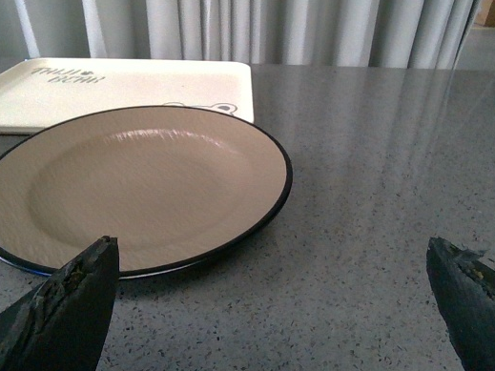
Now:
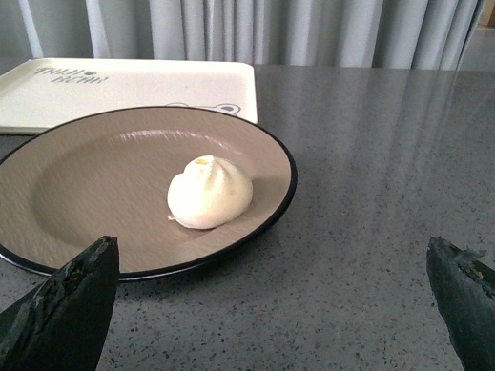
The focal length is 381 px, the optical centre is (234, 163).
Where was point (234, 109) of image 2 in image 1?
[230, 108]
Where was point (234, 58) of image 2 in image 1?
[231, 57]
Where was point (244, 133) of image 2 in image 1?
[240, 133]
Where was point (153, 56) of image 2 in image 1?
[149, 56]
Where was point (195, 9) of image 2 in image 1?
[192, 8]
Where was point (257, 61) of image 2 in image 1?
[254, 60]
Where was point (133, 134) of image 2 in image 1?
[129, 134]
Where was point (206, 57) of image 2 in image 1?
[203, 56]
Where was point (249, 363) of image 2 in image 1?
[244, 361]
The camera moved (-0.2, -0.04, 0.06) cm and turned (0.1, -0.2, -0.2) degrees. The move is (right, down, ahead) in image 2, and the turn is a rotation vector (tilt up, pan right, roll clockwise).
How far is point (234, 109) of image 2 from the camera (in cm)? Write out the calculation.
In image 1: (230, 108)
Lens distortion: small
With the camera's turn undone = (230, 108) rotated by (-0.1, 0.2, 0.2) degrees = (232, 109)
Shift in x = 232 − 234 = -2 px, too small to triangulate
Depth ≈ 50.2 cm
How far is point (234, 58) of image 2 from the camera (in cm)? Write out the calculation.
In image 1: (231, 57)
Lens distortion: small
With the camera's turn undone = (231, 57) rotated by (-0.1, 0.2, 0.2) degrees = (233, 58)
Shift in x = 233 − 234 = -1 px, too small to triangulate
Depth ≈ 70.8 cm
